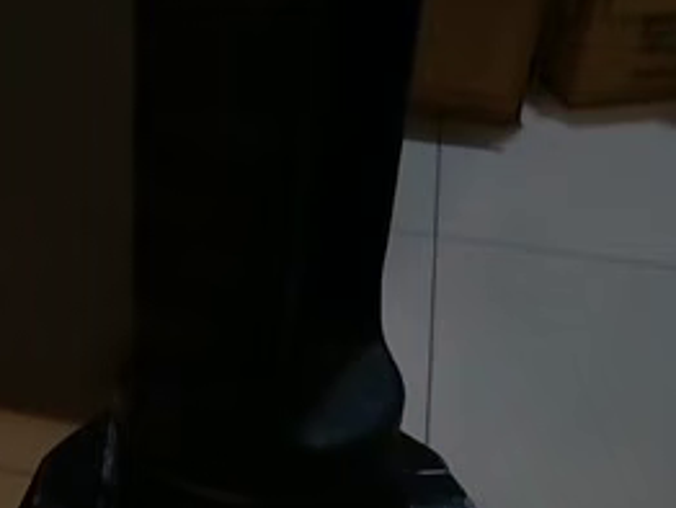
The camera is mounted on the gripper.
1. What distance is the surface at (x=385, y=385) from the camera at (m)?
Approximately 0.078 m
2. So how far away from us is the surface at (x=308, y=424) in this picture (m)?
Approximately 0.072 m
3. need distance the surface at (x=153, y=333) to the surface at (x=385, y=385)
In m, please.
Approximately 0.018 m
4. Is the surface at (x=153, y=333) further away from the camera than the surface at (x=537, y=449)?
Nope
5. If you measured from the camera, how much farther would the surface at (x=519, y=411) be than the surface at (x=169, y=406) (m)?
Approximately 0.937 m
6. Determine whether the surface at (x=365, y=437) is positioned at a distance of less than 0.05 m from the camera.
Nope
